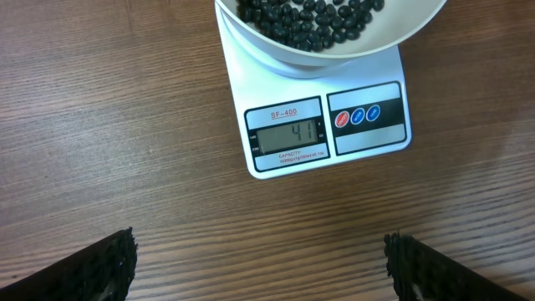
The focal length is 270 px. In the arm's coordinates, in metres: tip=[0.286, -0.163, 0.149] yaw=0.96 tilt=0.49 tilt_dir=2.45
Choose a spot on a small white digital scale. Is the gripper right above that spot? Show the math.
Small white digital scale: pixel (367, 143)
Spot straight below the gripper: (259, 192)
Error right in the image ≈ 0.096 m
Error up in the image ≈ 0.046 m
Image right, in the arm's axes = (cos(yaw), sin(yaw)) = (cos(0.96), sin(0.96)) = (0.574, 0.819)
Image up, in the arm's axes = (-sin(yaw), cos(yaw)) = (-0.819, 0.574)
Move = error right × image right + error up × image up = 0.096 × (0.574, 0.819) + 0.046 × (-0.819, 0.574) = (0.017, 0.105) m
Target = tip + move = (0.286, -0.163) + (0.017, 0.105) = (0.303, -0.058) m
Distance to move = √(0.017² + 0.105²) = 0.106 m
Lined up (within 0.02 m)? 0.106 ≥ 0.02, so no
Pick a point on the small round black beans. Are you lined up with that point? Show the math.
Small round black beans: pixel (309, 17)
Spot straight below the gripper: (259, 192)
Error right in the image ≈ 0.035 m
Error up in the image ≈ 0.140 m
Image right, in the arm's axes = (cos(yaw), sin(yaw)) = (cos(0.96), sin(0.96)) = (0.574, 0.819)
Image up, in the arm's axes = (-sin(yaw), cos(yaw)) = (-0.819, 0.574)
Move = error right × image right + error up × image up = 0.035 × (0.574, 0.819) + 0.140 × (-0.819, 0.574) = (-0.095, 0.109) m
Target = tip + move = (0.286, -0.163) + (-0.095, 0.109) = (0.191, -0.054) m
Distance to move = √((-0.095)² + 0.109²) = 0.145 m
Lined up (within 0.02 m)? 0.145 ≥ 0.02, so no
